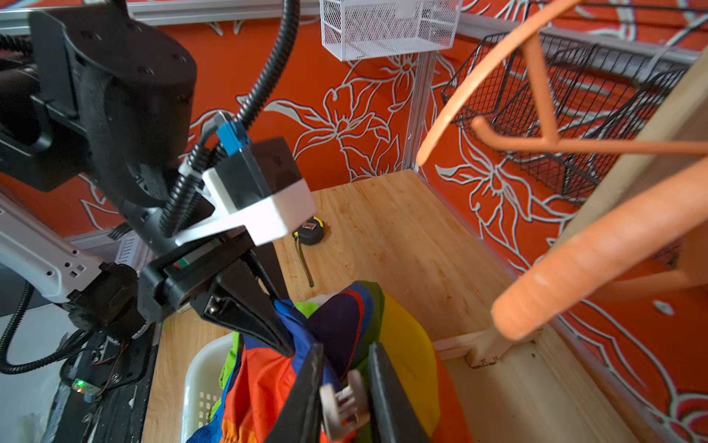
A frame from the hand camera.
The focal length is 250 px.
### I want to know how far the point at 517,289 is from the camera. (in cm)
~9.5 centimetres

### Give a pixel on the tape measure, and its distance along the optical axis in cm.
310,232, 60.9 centimetres

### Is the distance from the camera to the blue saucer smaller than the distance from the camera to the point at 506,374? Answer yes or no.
not in view

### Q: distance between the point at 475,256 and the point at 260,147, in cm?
~58.7 centimetres

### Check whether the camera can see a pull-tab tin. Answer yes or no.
no

